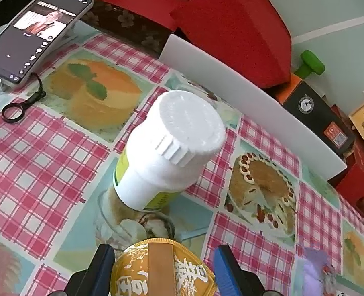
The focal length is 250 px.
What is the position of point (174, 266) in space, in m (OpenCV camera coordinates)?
(-0.003, 0.053, 0.102)

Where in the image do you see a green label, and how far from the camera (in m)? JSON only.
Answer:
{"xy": [162, 200], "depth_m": 0.184}

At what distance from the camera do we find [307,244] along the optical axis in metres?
0.282

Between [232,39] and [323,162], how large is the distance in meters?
0.278

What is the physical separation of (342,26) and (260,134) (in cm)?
46.3

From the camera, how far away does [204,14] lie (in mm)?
351

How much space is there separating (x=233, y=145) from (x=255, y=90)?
13.3cm

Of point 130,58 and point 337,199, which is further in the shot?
point 337,199

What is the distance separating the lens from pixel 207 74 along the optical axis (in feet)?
1.291

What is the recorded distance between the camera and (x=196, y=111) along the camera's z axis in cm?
15.7

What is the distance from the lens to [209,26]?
0.359 meters

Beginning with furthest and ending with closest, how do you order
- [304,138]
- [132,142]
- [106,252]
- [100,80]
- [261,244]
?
[304,138] → [100,80] → [261,244] → [132,142] → [106,252]

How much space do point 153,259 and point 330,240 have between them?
0.334m

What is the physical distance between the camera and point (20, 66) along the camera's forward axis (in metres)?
0.220

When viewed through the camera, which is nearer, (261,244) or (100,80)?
(261,244)

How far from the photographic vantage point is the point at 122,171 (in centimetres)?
18.3

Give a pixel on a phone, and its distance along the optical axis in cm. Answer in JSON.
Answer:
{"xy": [34, 36], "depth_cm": 23.3}

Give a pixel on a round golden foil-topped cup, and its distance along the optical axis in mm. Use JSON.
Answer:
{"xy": [163, 289], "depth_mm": 95}

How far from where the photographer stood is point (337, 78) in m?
0.588

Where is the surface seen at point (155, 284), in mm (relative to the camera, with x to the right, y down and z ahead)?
(-11, 59, 96)
